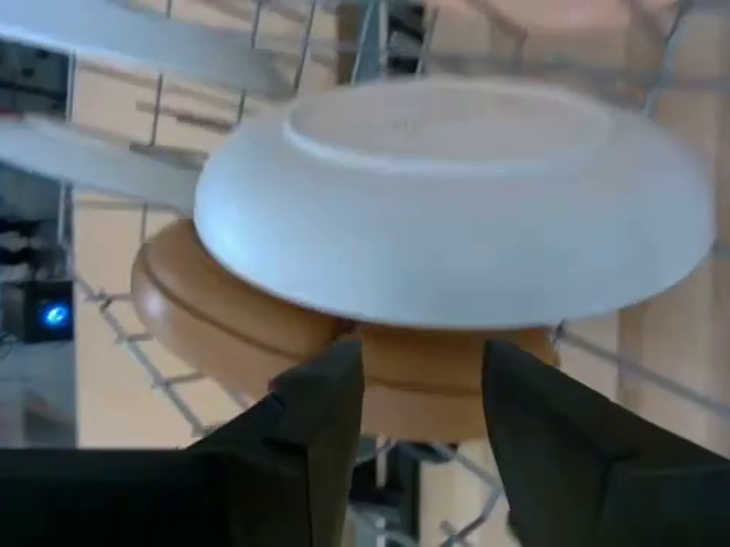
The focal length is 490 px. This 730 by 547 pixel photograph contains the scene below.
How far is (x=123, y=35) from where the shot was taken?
0.733 ft

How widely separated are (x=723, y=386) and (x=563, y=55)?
20.1 centimetres

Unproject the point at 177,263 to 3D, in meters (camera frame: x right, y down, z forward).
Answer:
(-0.061, -0.003, 0.161)

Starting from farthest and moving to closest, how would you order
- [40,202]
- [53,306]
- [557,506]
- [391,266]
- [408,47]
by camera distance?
[40,202] > [53,306] > [408,47] > [391,266] > [557,506]

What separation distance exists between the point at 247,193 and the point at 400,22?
0.906 ft

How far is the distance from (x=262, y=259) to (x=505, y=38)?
0.845 ft

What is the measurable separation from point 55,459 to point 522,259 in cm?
11.0

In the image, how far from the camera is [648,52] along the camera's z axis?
25.6 centimetres

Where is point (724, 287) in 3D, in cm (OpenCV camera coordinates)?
(17.7, 0.7, 23.6)

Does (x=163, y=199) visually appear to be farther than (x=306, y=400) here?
Yes

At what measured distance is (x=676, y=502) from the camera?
4.6cm

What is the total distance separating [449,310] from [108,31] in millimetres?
204

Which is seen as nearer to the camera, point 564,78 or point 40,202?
point 564,78

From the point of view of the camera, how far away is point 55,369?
10.368 ft

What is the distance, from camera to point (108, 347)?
0.796m

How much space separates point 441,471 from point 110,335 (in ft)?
2.083

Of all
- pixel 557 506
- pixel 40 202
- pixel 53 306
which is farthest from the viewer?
pixel 40 202

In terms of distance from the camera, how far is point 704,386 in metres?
0.243

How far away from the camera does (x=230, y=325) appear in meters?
0.143

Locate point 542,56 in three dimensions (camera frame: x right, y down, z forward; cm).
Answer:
(10.8, -13.2, 29.6)

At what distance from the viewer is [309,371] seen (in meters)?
0.086

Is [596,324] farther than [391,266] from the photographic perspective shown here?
Yes

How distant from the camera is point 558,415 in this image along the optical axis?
69mm
